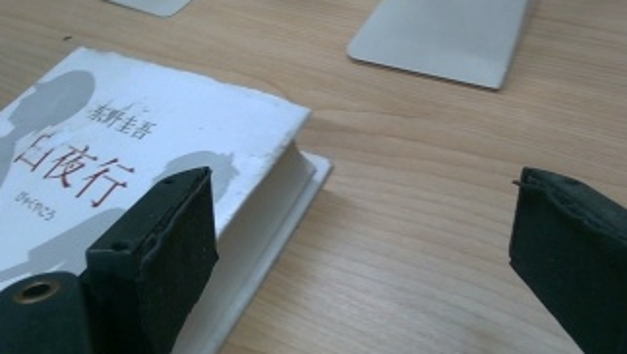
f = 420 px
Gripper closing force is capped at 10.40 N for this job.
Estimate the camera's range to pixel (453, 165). 17.4 centimetres
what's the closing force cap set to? The closing force cap is 10.40 N.
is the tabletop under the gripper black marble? No, the tabletop is light brown with a wood grain.
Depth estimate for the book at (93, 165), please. 15.9 centimetres
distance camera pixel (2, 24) 34.5 centimetres
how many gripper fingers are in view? There are two gripper fingers in view.
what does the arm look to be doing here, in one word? Grasping
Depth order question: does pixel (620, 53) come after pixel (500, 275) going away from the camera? yes
